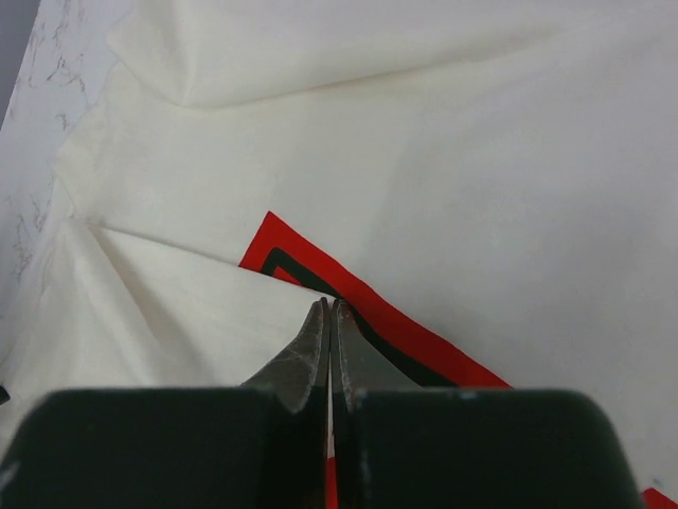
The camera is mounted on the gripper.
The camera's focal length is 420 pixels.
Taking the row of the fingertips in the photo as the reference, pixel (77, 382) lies below it.
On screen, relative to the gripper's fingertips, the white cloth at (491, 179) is higher.
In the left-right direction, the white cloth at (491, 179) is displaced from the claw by 5 centimetres to the right.
